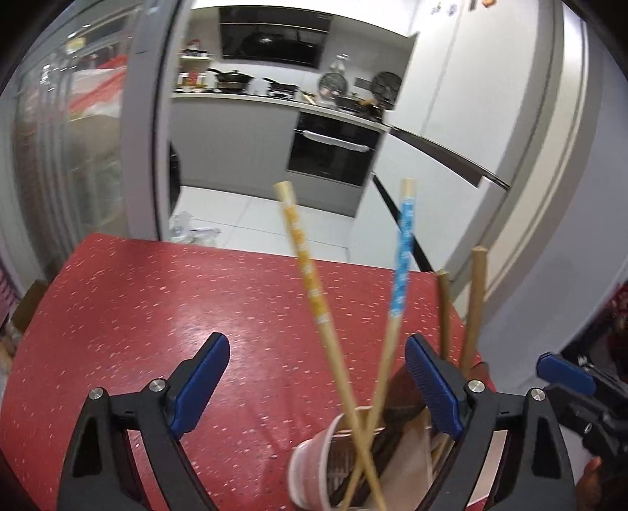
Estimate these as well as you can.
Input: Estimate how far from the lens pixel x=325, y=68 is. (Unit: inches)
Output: Approximately 60 inches.
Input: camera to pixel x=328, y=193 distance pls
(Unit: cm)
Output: The depth is 178 centimetres.
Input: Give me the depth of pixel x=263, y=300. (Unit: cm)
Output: Estimated at 34 centimetres.
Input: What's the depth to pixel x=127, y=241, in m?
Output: Approximately 0.35 metres.
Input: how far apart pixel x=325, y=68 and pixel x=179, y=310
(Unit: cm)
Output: Somewhere around 215 centimetres.
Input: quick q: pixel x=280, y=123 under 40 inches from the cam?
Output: nope
